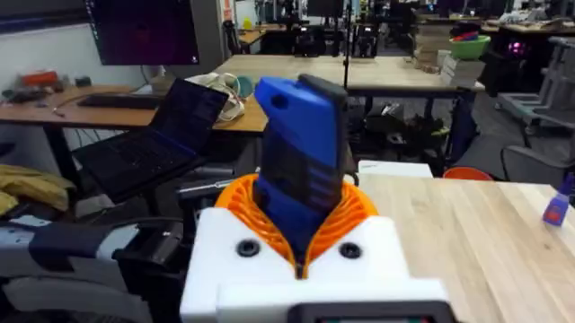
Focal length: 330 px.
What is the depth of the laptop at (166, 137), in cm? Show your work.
Real span ≈ 41.0 cm
Opposite edges: (100, 184), (227, 95)
Span in the image = √((227 - 100)² + (184 - 95)²) = 155 px
Distance = focal length × real span / span in the image = 330 × 41.0 / 155 = 87.3 cm
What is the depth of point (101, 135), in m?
2.48
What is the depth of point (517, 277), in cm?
57.2
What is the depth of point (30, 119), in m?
1.57
